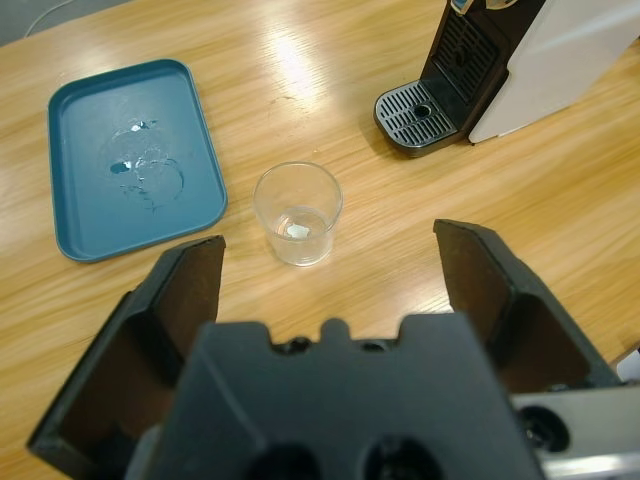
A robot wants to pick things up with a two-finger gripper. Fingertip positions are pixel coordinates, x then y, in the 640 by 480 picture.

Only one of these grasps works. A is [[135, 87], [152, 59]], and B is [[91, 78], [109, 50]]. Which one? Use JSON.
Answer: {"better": "A", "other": "misses"}

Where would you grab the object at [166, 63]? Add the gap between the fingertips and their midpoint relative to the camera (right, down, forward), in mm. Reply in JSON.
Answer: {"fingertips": [[195, 137], [219, 131]], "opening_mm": 27, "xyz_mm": [-138, -144, 343]}

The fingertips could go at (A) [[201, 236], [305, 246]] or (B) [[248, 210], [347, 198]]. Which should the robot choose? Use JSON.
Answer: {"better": "B", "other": "finger_hits_object"}

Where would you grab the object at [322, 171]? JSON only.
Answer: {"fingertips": [[250, 203], [350, 214]]}

